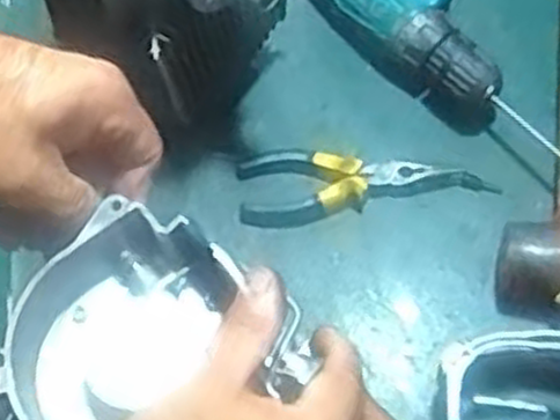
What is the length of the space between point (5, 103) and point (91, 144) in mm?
48

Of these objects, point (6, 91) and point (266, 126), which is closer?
point (6, 91)

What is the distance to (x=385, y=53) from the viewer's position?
666 mm

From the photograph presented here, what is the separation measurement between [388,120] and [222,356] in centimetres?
34.7

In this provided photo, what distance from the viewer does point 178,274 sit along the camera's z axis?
1.393 feet

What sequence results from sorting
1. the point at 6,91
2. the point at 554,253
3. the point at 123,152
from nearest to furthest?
the point at 6,91
the point at 123,152
the point at 554,253

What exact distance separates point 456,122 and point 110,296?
1.062 feet

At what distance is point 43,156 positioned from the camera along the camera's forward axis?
39.0 cm

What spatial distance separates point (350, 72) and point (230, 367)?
0.38 metres

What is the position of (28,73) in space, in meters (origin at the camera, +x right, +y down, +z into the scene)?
(-0.107, -0.058, 0.384)

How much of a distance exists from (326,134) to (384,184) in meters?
0.06

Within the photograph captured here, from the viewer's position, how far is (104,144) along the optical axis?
0.41m

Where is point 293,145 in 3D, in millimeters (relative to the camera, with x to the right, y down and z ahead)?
(10, -47, 654)

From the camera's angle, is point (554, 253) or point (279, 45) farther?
point (279, 45)

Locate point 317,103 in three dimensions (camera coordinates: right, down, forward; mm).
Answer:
(28, -80, 674)

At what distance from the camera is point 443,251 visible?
61.4cm

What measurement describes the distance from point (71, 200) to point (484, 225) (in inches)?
12.59

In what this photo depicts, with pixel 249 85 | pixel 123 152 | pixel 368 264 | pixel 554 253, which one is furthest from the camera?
pixel 249 85

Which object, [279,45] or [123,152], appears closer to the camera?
[123,152]

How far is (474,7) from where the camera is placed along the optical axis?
2.295 feet

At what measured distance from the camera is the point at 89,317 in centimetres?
43.6

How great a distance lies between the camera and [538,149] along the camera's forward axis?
634 millimetres

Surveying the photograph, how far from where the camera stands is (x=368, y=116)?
666 mm
